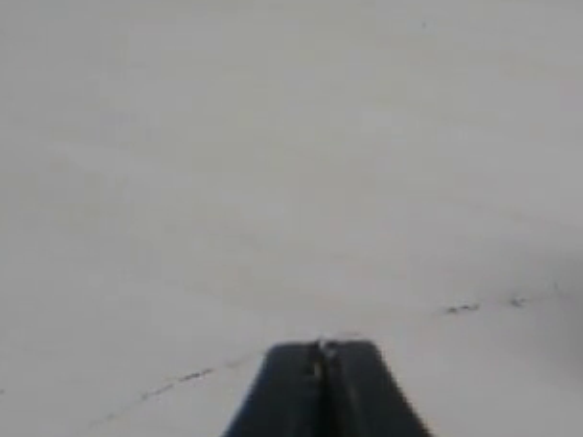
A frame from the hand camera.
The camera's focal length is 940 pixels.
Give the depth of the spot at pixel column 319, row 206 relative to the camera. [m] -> ~0.421 m.
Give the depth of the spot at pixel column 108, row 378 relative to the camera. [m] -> ~0.333 m.
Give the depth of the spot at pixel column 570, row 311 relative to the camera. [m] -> ~0.386 m.
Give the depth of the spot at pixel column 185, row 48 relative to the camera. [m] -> ~0.513 m.
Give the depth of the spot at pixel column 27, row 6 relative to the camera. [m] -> ~0.529 m.
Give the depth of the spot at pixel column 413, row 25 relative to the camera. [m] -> ~0.568 m.
